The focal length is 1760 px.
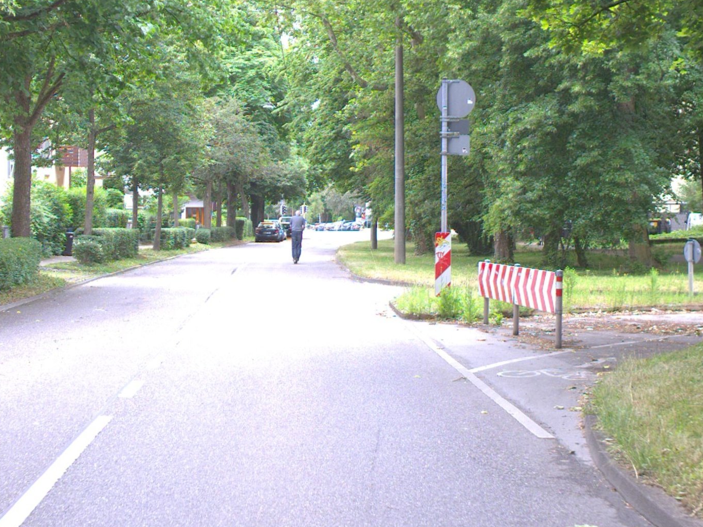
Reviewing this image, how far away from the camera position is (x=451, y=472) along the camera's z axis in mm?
10855

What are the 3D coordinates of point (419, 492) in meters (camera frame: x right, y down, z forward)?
(0.38, 1.29, 10.04)

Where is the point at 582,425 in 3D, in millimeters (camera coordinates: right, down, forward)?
(1761, 1224, 13521)

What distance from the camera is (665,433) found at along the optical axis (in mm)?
10909

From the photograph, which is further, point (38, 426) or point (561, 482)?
point (38, 426)

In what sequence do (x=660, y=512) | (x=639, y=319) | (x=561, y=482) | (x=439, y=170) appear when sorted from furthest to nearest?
(x=439, y=170) > (x=639, y=319) > (x=561, y=482) > (x=660, y=512)

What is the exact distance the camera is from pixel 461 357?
19.8 m

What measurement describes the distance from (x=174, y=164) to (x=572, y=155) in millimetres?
33905

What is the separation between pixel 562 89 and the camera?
4690cm

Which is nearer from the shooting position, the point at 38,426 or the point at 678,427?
the point at 678,427

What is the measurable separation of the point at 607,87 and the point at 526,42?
3001 millimetres

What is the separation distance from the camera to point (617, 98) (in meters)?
41.6

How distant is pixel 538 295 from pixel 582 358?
325 cm

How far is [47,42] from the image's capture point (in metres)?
36.0

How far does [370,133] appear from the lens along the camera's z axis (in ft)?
228

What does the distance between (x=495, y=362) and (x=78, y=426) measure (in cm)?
736

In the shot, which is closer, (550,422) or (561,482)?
(561,482)

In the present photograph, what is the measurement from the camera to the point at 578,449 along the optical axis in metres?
12.0

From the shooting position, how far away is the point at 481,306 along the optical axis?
26.4m

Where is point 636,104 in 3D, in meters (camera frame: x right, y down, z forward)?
(7.10, -3.94, 44.13)

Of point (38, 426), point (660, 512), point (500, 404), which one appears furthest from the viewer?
point (500, 404)

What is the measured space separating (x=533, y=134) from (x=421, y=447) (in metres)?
31.1

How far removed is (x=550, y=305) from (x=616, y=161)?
19.1 meters
